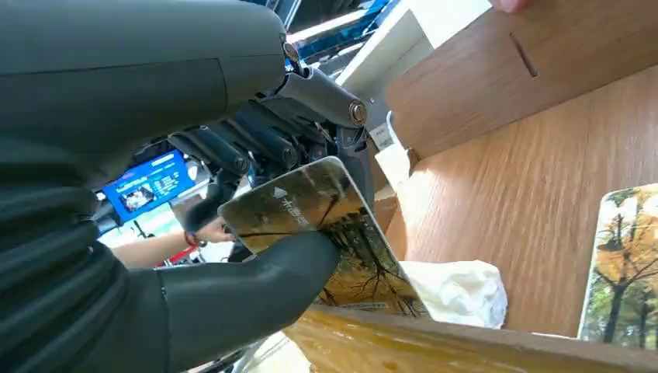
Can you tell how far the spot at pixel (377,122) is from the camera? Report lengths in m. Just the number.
0.869
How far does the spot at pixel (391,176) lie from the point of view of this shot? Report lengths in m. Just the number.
0.423
